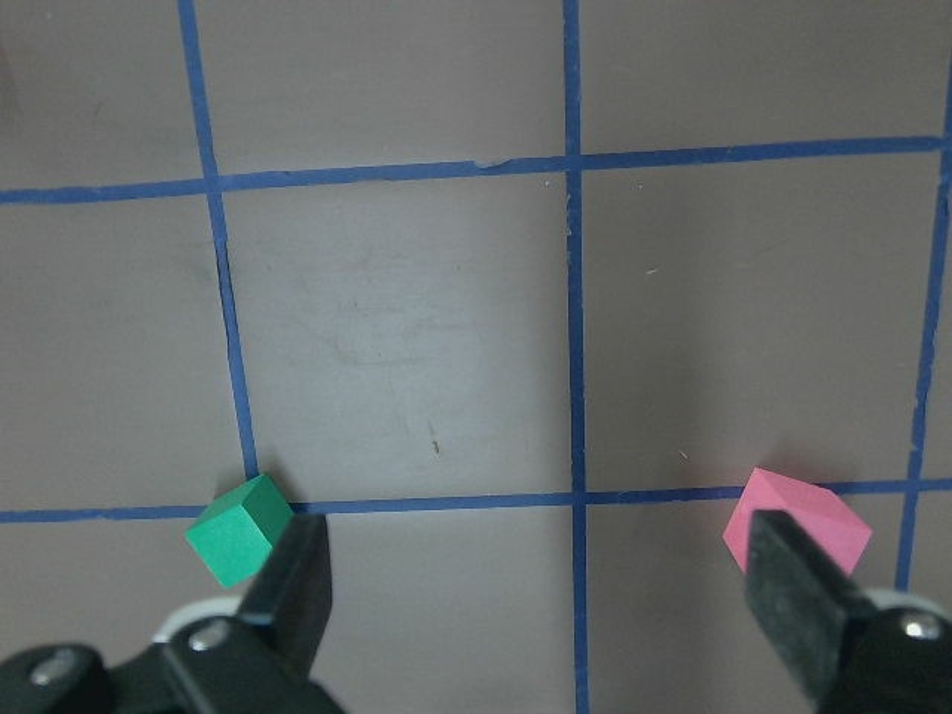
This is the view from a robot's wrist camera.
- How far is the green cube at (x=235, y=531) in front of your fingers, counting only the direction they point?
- Counting only the direction the gripper points, the green cube at (x=235, y=531) is ahead of the jaw tips by 27.7 centimeters.
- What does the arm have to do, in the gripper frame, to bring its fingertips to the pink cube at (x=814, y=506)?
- In the end effector's frame, the offset from the fingertips to the pink cube at (x=814, y=506) is 19.6 centimeters right, 12.0 centimeters down and 28.2 centimeters forward.
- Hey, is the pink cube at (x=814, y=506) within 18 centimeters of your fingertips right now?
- No.
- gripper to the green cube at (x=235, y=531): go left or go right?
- In the photo, the green cube at (x=235, y=531) is found to the left of the gripper.
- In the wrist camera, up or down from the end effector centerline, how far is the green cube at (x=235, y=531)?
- For the arm to point straight at the green cube at (x=235, y=531), its up/down shift in the gripper's own frame is 14.0 centimeters down.
